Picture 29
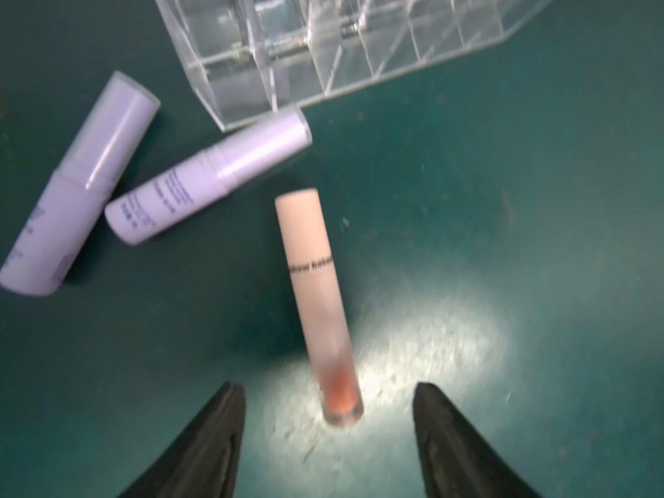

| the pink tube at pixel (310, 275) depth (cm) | 11 |
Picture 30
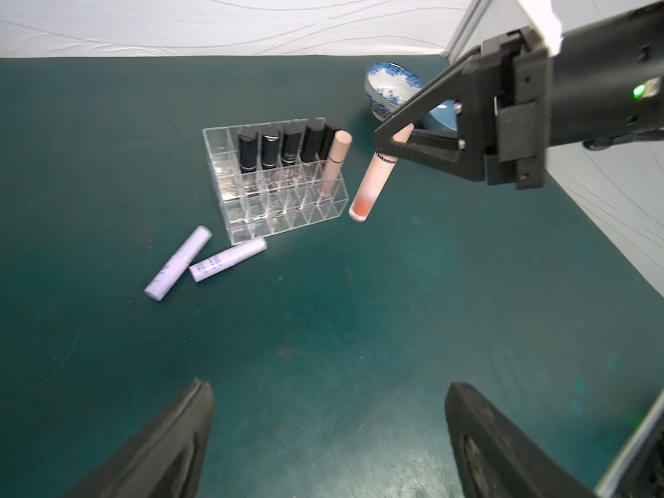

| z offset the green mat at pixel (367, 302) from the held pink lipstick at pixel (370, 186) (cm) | 11 |
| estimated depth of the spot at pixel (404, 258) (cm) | 37 |
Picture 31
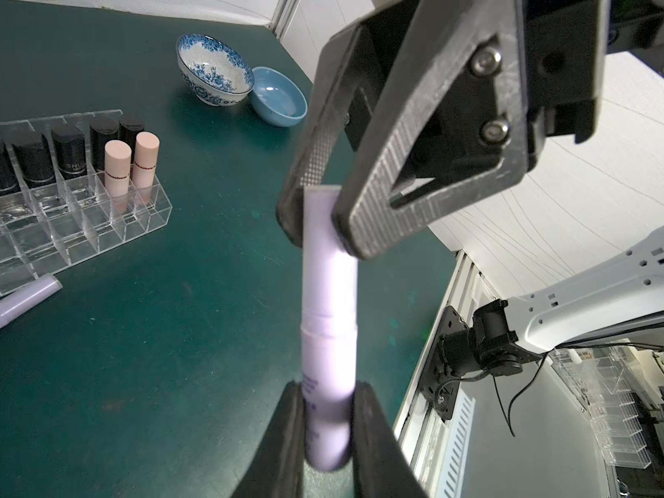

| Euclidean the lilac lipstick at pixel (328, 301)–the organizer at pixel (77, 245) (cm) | 31 |
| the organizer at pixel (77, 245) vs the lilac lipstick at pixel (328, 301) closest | lilac lipstick |
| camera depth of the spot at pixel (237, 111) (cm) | 47 |
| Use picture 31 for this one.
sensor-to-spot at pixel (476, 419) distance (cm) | 49 |
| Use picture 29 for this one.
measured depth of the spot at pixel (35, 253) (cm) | 10 |
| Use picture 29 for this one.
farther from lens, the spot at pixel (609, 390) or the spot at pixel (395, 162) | spot at pixel (609, 390) |
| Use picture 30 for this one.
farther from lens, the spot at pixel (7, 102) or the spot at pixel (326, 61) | spot at pixel (326, 61) |
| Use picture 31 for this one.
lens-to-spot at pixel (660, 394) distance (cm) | 72 |
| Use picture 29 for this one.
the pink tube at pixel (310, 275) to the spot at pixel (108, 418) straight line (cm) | 10 |
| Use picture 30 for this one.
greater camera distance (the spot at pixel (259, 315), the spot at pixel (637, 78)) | spot at pixel (259, 315) |
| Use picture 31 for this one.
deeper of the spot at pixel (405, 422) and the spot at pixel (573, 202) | spot at pixel (573, 202) |
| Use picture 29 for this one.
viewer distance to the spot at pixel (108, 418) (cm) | 12 |
